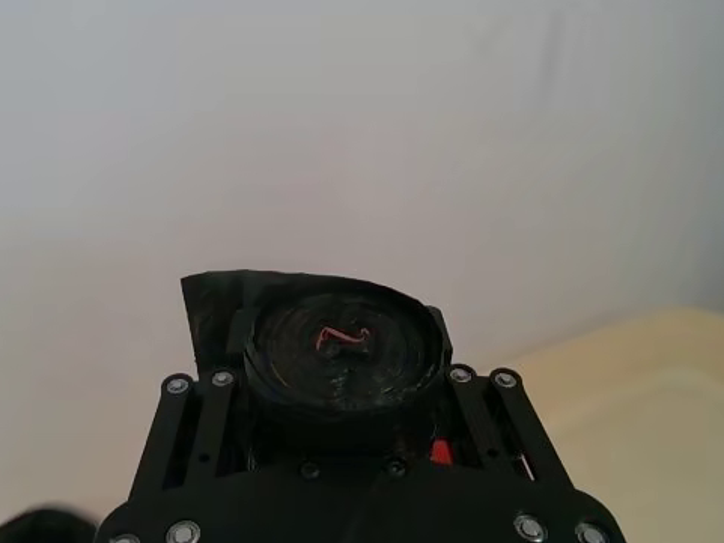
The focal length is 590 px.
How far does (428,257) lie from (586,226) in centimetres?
18.8

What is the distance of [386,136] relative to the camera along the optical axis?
0.447 metres

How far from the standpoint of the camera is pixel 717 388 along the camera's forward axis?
2.139 ft

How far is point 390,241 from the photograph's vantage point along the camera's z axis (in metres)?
0.485

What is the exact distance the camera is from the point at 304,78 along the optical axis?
398 millimetres

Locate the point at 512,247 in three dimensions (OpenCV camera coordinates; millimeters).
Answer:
(138, -22, 559)

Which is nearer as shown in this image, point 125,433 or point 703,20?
point 125,433

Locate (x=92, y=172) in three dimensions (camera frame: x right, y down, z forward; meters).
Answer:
(-0.161, -0.060, 0.345)

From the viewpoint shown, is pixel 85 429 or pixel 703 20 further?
pixel 703 20

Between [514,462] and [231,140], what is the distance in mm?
304

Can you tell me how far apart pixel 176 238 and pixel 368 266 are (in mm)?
161

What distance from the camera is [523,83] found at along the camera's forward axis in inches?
19.55

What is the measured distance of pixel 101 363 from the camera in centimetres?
37.5

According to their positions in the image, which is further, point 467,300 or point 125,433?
point 467,300

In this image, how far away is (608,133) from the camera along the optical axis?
0.573m

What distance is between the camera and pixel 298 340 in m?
0.149

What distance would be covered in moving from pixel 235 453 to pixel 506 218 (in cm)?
44.0

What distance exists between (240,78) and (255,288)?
9.81 inches

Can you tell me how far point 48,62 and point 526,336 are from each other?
0.487 meters

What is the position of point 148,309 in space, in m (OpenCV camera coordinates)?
(-0.141, 0.025, 0.382)

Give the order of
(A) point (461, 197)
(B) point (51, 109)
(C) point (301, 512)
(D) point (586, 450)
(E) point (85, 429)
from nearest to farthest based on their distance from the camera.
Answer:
(C) point (301, 512), (B) point (51, 109), (E) point (85, 429), (A) point (461, 197), (D) point (586, 450)

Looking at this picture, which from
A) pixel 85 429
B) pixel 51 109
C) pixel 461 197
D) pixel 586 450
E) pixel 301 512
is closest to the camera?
pixel 301 512

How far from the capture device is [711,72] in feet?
2.060
